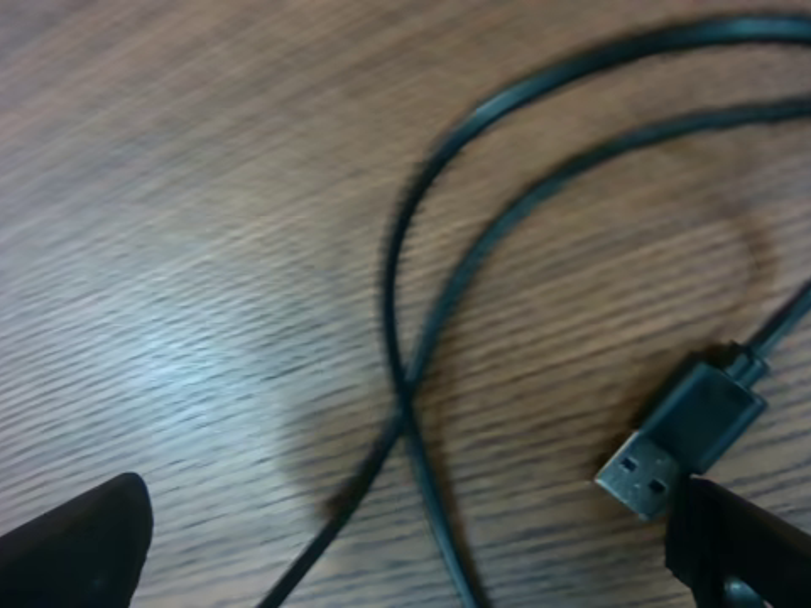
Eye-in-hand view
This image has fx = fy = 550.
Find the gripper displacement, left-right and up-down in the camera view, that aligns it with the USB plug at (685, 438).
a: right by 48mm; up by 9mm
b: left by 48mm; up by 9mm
a: right by 48mm; up by 9mm
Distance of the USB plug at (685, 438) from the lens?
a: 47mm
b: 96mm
b: 96mm
